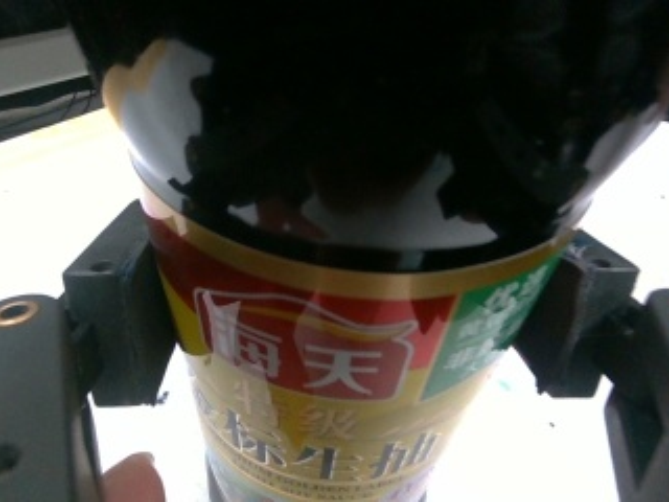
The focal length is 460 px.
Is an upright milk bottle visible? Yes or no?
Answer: No.
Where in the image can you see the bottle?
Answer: x=345, y=346
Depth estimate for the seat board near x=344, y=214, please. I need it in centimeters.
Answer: No seat board in view, so I can't say.
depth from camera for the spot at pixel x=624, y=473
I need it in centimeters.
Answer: 7.5 centimeters.
